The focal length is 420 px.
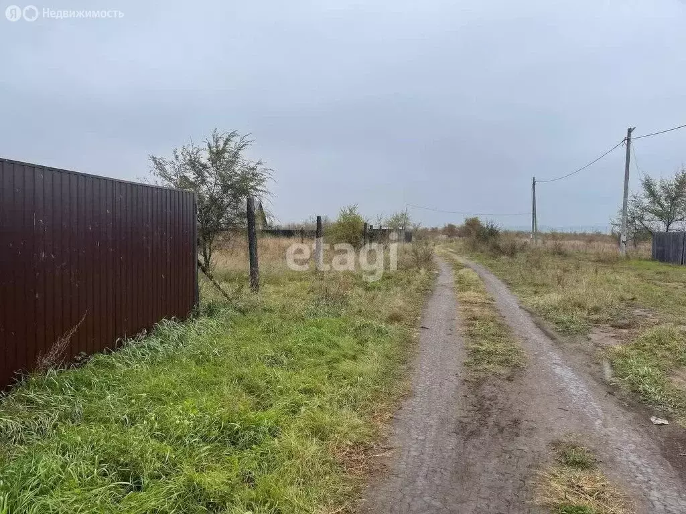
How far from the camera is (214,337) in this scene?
598 cm

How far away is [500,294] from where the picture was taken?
11680mm

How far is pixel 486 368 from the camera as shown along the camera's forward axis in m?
5.46

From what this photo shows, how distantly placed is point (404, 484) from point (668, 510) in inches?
64.7

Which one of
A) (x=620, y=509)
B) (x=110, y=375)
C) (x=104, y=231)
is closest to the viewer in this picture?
(x=620, y=509)

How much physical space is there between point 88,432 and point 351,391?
2.39 m

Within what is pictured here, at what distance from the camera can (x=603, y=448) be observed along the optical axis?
341cm

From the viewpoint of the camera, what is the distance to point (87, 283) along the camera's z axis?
4.64 m

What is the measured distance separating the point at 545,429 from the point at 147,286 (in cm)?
516

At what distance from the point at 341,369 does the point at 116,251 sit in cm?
314

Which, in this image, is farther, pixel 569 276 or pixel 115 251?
pixel 569 276

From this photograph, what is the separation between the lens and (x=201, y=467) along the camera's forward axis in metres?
2.82

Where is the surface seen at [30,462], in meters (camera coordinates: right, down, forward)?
(-1.92, 1.27, 2.56)

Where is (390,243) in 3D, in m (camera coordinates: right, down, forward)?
(2.39, -0.65, 20.75)

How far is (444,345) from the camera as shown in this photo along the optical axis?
6578mm

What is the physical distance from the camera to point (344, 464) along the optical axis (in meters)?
3.18

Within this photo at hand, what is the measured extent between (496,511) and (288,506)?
1305 mm

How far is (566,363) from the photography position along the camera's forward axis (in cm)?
572

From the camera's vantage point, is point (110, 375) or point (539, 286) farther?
point (539, 286)

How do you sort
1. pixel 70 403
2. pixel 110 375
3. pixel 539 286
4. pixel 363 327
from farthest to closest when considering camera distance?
pixel 539 286 → pixel 363 327 → pixel 110 375 → pixel 70 403

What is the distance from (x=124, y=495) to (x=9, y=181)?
9.55 ft

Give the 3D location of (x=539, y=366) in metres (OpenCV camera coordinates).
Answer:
(2.64, 1.47, 5.59)

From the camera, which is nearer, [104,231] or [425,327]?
[104,231]
